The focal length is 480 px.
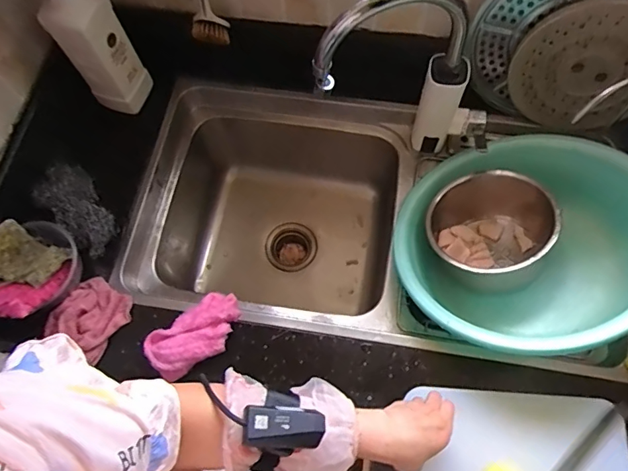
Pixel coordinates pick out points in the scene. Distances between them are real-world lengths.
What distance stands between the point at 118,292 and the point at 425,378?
479 mm

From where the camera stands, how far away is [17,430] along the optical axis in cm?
27.3

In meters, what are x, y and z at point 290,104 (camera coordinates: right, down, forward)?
(-0.044, -0.253, 0.921)

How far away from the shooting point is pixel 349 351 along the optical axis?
2.311 feet

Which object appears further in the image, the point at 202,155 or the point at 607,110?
the point at 202,155

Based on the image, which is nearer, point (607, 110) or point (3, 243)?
point (3, 243)

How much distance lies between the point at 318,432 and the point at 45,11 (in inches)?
25.67

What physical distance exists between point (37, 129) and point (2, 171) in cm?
8.6

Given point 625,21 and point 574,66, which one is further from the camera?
point 574,66

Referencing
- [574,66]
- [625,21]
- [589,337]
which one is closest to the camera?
[589,337]

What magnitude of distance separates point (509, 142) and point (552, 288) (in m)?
0.25

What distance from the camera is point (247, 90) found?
35.24 inches

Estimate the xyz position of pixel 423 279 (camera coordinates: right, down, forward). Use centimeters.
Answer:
(18.3, 7.3, 79.3)

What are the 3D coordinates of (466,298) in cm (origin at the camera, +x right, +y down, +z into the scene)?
(25.4, 10.5, 79.0)

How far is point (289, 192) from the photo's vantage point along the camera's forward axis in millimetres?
1087

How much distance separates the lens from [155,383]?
0.41 meters

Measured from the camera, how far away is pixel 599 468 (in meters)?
0.64

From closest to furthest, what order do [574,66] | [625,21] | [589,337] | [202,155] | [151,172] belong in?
[589,337] → [625,21] → [574,66] → [151,172] → [202,155]

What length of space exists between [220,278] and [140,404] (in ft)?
2.08

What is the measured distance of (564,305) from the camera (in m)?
0.74

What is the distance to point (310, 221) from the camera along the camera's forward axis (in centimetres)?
107.9

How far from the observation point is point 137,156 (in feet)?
2.79

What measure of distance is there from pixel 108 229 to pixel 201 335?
0.24 meters
